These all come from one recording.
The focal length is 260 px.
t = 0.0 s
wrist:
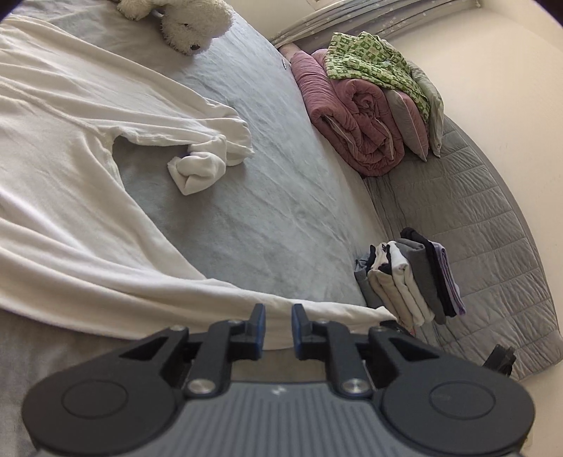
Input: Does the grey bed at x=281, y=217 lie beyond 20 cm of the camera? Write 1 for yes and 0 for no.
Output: 1
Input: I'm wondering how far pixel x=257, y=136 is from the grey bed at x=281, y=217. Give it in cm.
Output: About 17.0 cm.
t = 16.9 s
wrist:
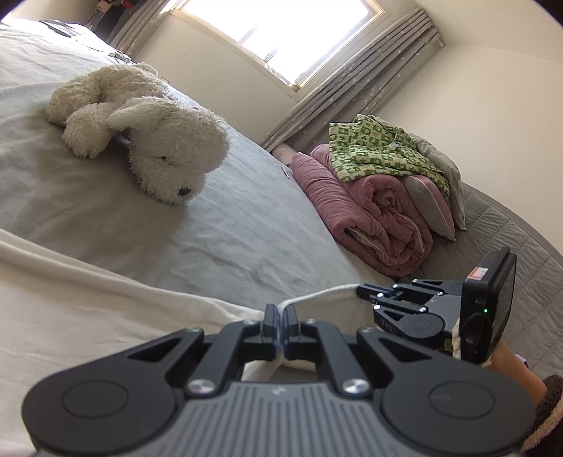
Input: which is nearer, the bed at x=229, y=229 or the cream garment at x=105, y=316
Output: The cream garment.
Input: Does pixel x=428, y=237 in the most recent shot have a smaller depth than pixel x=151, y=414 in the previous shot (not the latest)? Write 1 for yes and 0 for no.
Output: 0
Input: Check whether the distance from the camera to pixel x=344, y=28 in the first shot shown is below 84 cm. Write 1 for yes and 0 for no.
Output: 0
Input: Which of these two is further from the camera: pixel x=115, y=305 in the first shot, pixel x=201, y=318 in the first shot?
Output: Pixel x=201, y=318 in the first shot.
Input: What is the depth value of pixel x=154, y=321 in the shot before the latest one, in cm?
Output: About 15.2 cm.
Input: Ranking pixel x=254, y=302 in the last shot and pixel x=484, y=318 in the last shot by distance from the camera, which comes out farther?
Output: Pixel x=254, y=302 in the last shot.
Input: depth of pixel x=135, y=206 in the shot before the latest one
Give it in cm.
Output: About 17.5 cm.
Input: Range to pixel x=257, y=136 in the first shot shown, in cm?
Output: About 44.3 cm.
